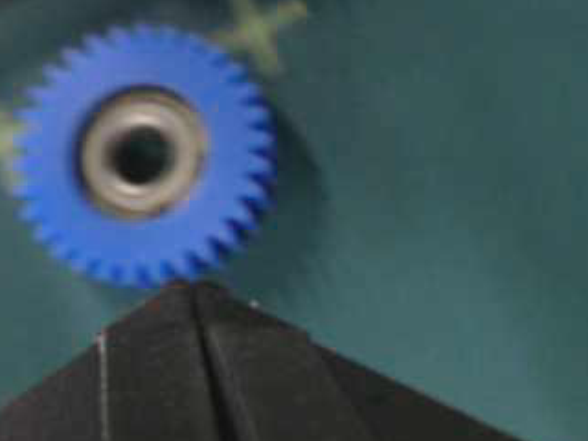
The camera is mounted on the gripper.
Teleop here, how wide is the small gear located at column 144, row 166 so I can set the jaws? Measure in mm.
60 millimeters
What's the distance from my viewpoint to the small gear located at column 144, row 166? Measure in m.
0.290 meters
